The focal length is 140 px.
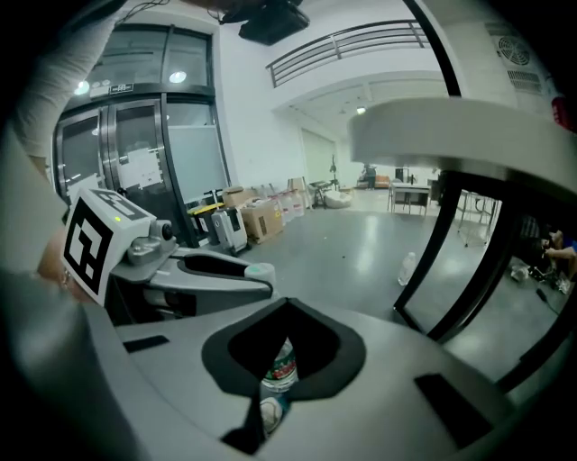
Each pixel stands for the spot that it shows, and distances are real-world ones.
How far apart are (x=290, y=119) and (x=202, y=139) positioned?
240.8 centimetres

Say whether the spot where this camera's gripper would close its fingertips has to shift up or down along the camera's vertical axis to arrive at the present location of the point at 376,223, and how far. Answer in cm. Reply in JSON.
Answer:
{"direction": "up", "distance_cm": 17.2}

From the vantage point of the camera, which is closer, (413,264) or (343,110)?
(413,264)

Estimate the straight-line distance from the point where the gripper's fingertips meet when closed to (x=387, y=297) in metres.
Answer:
0.95

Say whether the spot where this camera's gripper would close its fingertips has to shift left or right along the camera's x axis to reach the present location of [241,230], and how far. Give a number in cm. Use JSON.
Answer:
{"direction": "left", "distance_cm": 57.0}

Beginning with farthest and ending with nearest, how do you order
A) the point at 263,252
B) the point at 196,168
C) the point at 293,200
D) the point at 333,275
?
the point at 293,200
the point at 196,168
the point at 263,252
the point at 333,275

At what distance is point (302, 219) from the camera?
253.0cm

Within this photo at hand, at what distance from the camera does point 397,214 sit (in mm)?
2003

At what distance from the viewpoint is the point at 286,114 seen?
9.299 feet

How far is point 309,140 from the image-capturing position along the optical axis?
4061 millimetres

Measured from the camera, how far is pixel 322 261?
1213 mm

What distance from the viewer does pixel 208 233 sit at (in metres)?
1.90

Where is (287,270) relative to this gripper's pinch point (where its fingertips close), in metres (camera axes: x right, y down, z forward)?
(-0.027, 0.292, 1.068)

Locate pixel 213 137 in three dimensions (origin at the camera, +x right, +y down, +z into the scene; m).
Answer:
(-1.368, -1.666, 1.908)

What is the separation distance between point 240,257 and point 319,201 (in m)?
3.47

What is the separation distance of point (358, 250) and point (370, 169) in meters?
6.43

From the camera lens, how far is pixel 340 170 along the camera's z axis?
6.35m

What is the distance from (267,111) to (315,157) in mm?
2609

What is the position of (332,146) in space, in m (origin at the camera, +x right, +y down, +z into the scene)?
(1.952, -4.063, 5.668)

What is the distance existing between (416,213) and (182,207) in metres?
3.91

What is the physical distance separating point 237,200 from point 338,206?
2919 millimetres

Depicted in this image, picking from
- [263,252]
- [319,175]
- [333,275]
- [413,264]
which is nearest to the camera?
[413,264]

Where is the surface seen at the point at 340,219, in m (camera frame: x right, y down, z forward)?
(0.839, -0.214, 2.227)

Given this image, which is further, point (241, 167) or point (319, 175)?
point (319, 175)

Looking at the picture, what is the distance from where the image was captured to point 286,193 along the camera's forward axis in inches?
95.16

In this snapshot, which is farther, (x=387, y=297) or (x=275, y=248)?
(x=275, y=248)

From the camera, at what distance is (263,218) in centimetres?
178.0
